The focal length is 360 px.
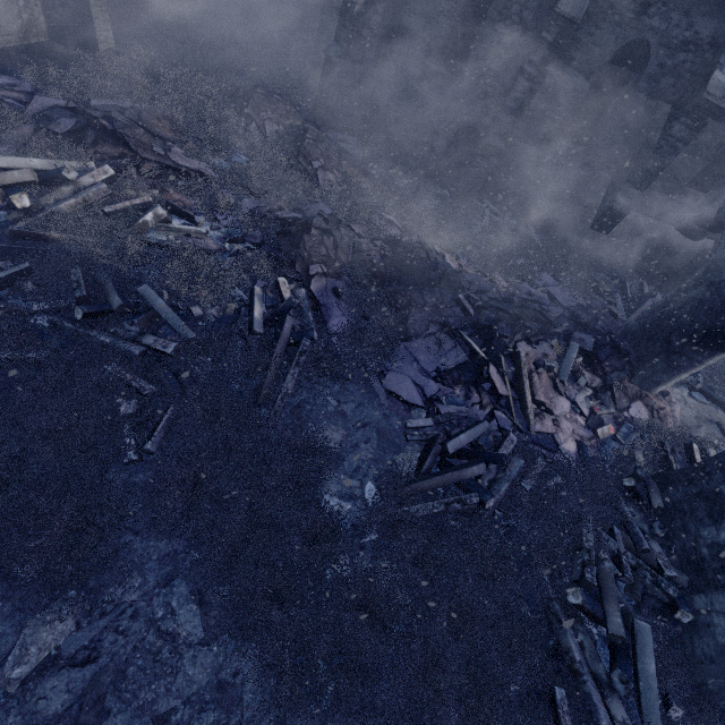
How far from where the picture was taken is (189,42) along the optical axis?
11812 millimetres

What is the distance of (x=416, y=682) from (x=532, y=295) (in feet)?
28.6

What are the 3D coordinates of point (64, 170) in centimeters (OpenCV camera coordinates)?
(-518, -333, 629)

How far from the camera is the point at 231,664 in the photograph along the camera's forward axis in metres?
3.94

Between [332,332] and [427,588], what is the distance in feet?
14.3

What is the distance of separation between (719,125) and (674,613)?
1251 cm

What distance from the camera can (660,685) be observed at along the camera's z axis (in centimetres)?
509

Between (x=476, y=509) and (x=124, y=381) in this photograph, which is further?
(x=476, y=509)

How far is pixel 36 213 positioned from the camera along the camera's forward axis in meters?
6.18

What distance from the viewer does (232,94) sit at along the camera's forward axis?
10.9 metres

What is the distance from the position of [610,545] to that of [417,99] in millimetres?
12826

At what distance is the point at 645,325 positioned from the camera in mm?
9562

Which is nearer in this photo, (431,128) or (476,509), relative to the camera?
(476,509)

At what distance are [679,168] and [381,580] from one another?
46.9 ft

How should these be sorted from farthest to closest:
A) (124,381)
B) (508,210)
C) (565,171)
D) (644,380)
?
(508,210), (565,171), (644,380), (124,381)

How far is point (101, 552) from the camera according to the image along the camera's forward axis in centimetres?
389

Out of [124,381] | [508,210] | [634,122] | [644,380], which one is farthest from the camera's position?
[508,210]

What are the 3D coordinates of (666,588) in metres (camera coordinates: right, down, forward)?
(4.71, 3.50, 5.61)

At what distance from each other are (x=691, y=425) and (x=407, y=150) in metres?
11.8

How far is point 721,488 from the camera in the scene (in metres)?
5.98

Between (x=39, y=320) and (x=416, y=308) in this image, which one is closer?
(x=39, y=320)

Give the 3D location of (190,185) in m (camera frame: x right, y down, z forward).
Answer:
(-3.70, -3.82, 7.81)

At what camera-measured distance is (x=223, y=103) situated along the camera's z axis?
10.6m
